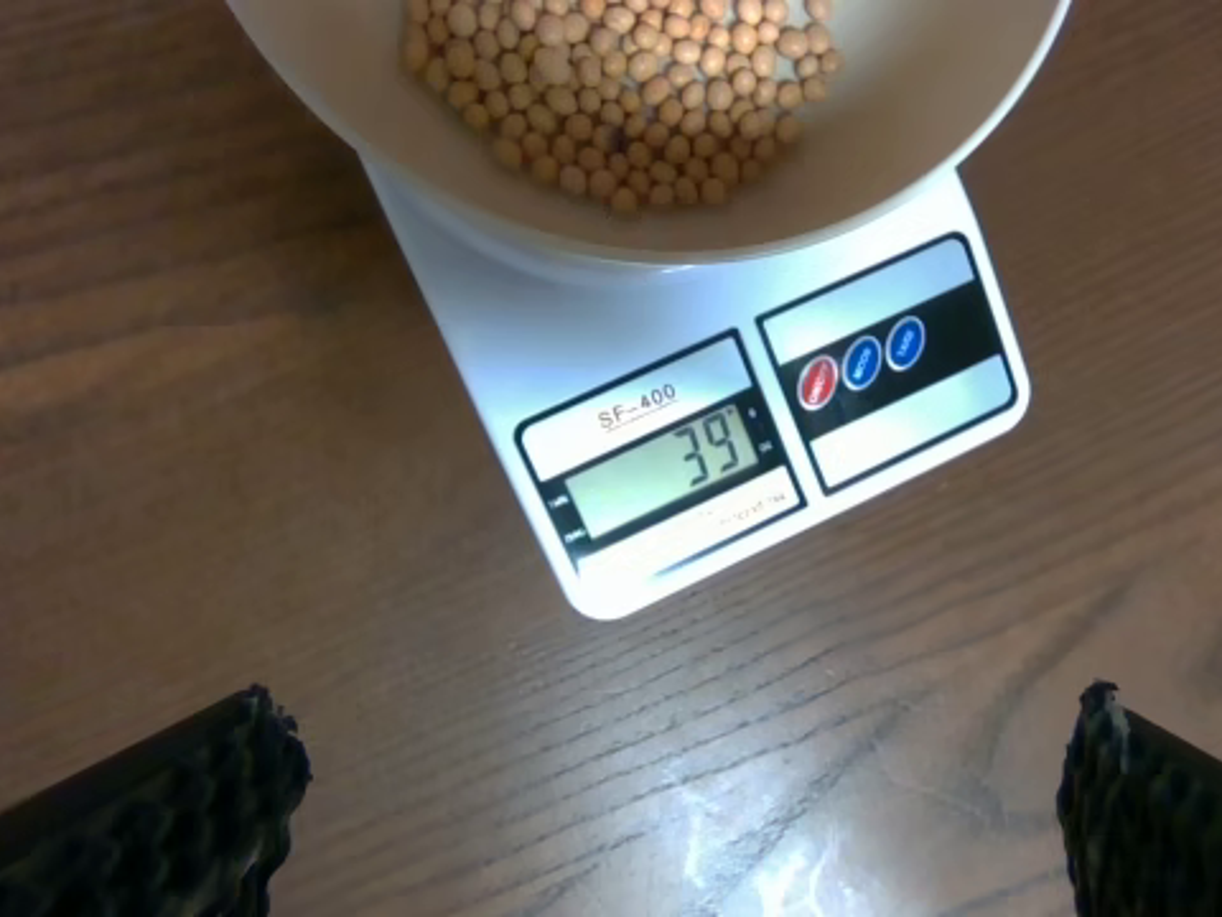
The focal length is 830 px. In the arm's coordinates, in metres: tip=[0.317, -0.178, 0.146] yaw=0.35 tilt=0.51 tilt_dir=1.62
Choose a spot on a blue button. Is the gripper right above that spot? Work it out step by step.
Blue button: pixel (905, 342)
Going straight down, the gripper lands at: (605, 592)
Gap right in the image ≈ 0.085 m
Gap up in the image ≈ 0.072 m
Image right, in the arm's axes = (cos(yaw), sin(yaw)) = (cos(0.35), sin(0.35)) = (0.939, 0.343)
Image up, in the arm's axes = (-sin(yaw), cos(yaw)) = (-0.343, 0.939)
Move = gap right × image right + gap up × image up = 0.085 × (0.939, 0.343) + 0.072 × (-0.343, 0.939) = (0.055, 0.097) m
Target = tip + move = (0.317, -0.178) + (0.055, 0.097) = (0.372, -0.081) m
Length of the move = √(0.055² + 0.097²) = 0.112 m
Lined up (within 0.02 m)? 0.112 ≥ 0.02, so no
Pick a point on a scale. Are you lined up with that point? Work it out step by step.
Scale: pixel (714, 398)
Going straight down, the gripper lands at: (605, 592)
Gap right in the image ≈ 0.029 m
Gap up in the image ≈ 0.054 m
Image right, in the arm's axes = (cos(yaw), sin(yaw)) = (cos(0.35), sin(0.35)) = (0.939, 0.343)
Image up, in the arm's axes = (-sin(yaw), cos(yaw)) = (-0.343, 0.939)
Move = gap right × image right + gap up × image up = 0.029 × (0.939, 0.343) + 0.054 × (-0.343, 0.939) = (0.009, 0.061) m
Target = tip + move = (0.317, -0.178) + (0.009, 0.061) = (0.326, -0.117) m
Length of the move = √(0.009² + 0.061²) = 0.062 m
Lined up (within 0.02 m)? 0.062 ≥ 0.02, so no
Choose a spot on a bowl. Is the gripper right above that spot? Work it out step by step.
Bowl: pixel (945, 54)
Going straight down, the gripper lands at: (605, 592)
Gap right in the image ≈ 0.069 m
Gap up in the image ≈ 0.126 m
Image right, in the arm's axes = (cos(yaw), sin(yaw)) = (cos(0.35), sin(0.35)) = (0.939, 0.343)
Image up, in the arm's axes = (-sin(yaw), cos(yaw)) = (-0.343, 0.939)
Move = gap right × image right + gap up × image up = 0.069 × (0.939, 0.343) + 0.126 × (-0.343, 0.939) = (0.022, 0.142) m
Target = tip + move = (0.317, -0.178) + (0.022, 0.142) = (0.339, -0.036) m
Length of the move = √(0.022² + 0.142²) = 0.144 m
Lined up (within 0.02 m)? 0.144 ≥ 0.02, so no
